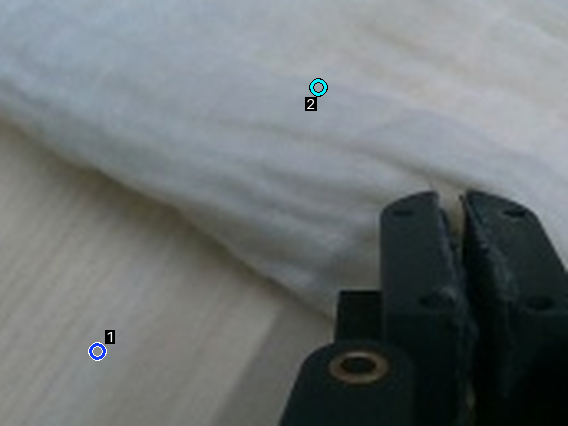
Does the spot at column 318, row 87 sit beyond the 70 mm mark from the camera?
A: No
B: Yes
B
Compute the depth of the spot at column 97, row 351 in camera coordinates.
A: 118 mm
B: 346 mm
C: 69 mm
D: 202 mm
A
